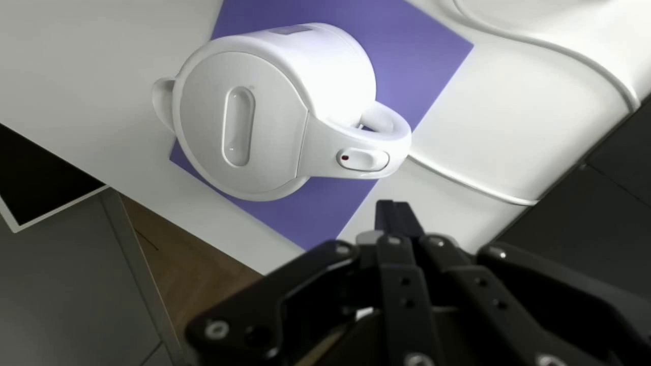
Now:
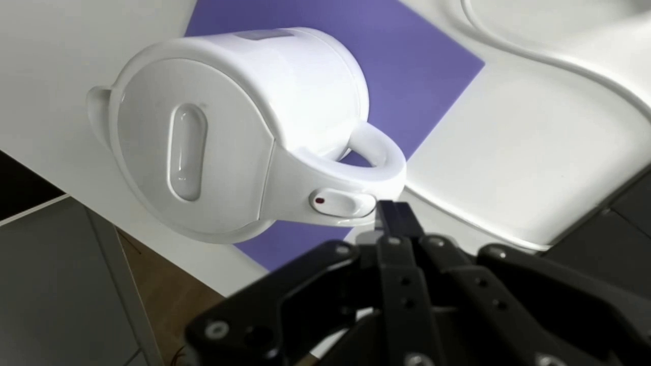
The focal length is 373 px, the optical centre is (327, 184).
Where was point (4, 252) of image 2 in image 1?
[32, 251]
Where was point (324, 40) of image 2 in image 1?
[336, 33]
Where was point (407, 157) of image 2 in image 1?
[412, 127]
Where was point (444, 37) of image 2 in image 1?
[438, 25]
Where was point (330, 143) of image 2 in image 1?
[348, 119]
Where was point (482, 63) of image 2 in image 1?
[471, 45]
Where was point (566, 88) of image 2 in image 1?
[543, 62]
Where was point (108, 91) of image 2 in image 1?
[171, 81]
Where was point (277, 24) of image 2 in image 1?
[293, 21]
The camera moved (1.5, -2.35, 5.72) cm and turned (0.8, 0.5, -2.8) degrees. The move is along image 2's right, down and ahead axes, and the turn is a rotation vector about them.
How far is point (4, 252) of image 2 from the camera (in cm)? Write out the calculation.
Match in image 1: (32, 251)
Lens distortion: small
Corrected for the turn = (32, 251) rotated by (-0.8, -0.5, 2.8) degrees = (23, 242)
Disparity in x = 23 − 4 = 19 px
Pixels from centre = 23 − 327 = -304 px
Depth = (focal length × move right − pixels from centre × move ahead) / disparity = (373 × 1.5 − (-304) × 5.72) / 19 = (559.5 − (-1738.88)) / 19 = 2298.38 / 19 = 121.0 cm
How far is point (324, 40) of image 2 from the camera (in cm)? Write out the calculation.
Match in image 1: (336, 33)
Lens distortion: small
Corrected for the turn = (336, 33) rotated by (-0.8, -0.5, 2.8) degrees = (340, 40)
Disparity in x = 340 − 324 = 16 px
Pixels from centre = 340 − 327 = 13 px
Depth = (focal length × move right − pixels from centre × move ahead) / disparity = (373 × 1.5 − 13 × 5.72) / 16 = (559.5 − 74.36) / 16 = 485.14 / 16 = 30.3 cm
